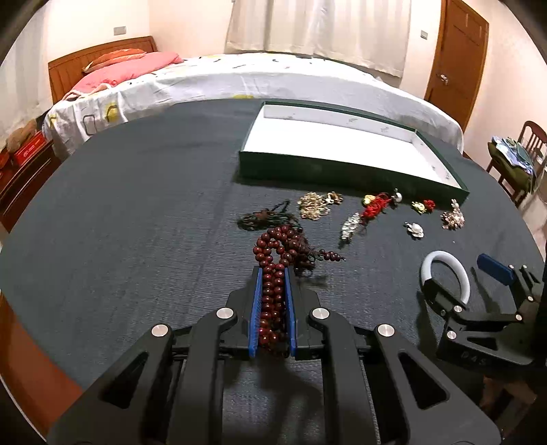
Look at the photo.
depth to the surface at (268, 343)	0.094 metres.
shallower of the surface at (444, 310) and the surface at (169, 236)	The surface at (444, 310).
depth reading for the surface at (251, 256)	0.168 metres.
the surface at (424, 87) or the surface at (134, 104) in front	The surface at (134, 104).
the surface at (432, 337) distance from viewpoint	0.117 metres.
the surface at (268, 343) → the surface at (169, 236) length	0.132 metres.
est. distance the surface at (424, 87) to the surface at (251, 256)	2.491 metres.
